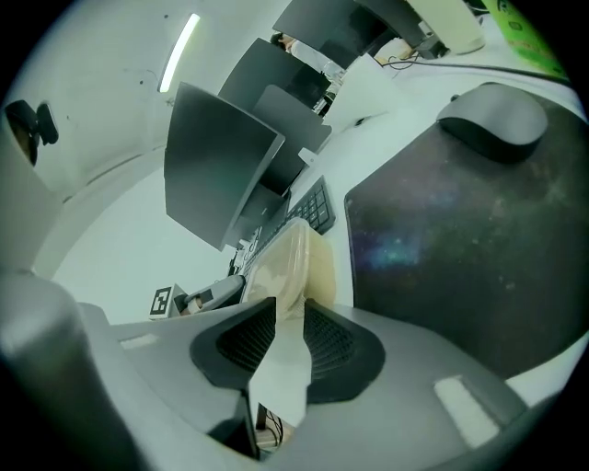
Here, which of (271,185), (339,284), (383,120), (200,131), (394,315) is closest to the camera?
(394,315)

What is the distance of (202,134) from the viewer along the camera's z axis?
0.261 metres

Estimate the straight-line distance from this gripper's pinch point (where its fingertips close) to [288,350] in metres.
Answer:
0.092

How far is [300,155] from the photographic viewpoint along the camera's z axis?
414mm

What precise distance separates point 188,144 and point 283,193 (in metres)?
0.358

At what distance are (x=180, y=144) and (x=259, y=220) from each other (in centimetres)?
35.9

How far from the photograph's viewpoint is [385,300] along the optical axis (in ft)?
0.269

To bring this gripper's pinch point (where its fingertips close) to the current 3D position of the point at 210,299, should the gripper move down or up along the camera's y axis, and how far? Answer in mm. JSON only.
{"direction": "down", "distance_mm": 48}

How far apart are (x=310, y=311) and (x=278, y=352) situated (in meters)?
0.118

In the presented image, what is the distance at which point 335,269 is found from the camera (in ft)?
0.467

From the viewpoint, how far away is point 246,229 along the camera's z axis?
69.1cm

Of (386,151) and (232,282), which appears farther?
(232,282)

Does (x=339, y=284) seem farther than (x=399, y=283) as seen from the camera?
Yes

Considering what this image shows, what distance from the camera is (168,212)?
0.473 meters

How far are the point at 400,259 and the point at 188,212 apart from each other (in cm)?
61.2

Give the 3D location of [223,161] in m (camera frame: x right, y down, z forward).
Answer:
(-0.178, -0.180, 0.304)

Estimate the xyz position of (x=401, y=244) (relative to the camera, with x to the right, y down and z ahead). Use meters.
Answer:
(0.081, 0.008, 0.090)

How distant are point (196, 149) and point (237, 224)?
419 millimetres

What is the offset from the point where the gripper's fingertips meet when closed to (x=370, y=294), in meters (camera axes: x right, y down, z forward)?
(0.065, -0.006, -0.013)

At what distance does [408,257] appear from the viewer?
0.081 metres

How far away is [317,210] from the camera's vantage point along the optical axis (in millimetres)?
208

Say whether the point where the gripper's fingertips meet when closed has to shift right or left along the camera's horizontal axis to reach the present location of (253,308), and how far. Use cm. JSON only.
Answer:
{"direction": "left", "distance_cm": 2.1}

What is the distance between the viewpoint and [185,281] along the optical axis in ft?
3.873

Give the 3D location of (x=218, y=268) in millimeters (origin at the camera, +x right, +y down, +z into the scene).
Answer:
(-852, 395, 1434)

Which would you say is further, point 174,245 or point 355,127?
point 174,245

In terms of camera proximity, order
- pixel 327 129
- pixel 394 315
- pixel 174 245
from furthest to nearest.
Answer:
pixel 174 245 → pixel 327 129 → pixel 394 315

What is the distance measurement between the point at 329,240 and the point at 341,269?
4.7 centimetres
